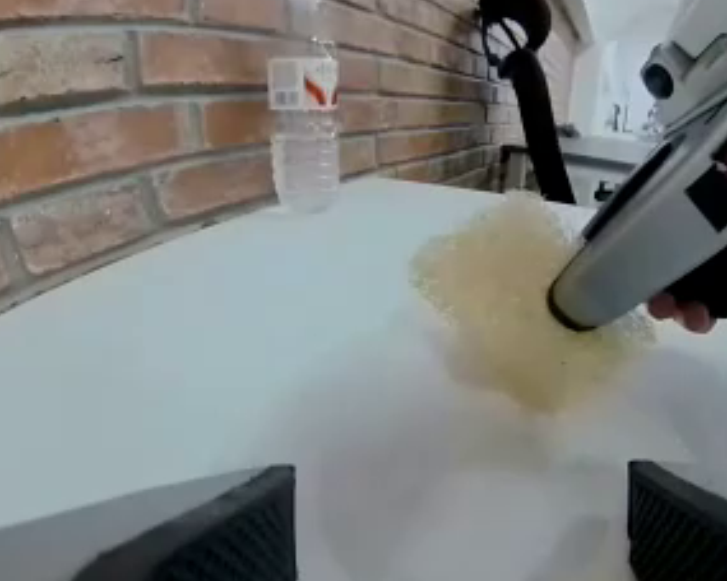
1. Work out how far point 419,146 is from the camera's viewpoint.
72.1 cm.
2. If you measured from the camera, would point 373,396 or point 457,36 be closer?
Point 373,396.
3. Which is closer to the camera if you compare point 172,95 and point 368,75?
Point 172,95.
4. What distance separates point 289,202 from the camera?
41.7 cm.
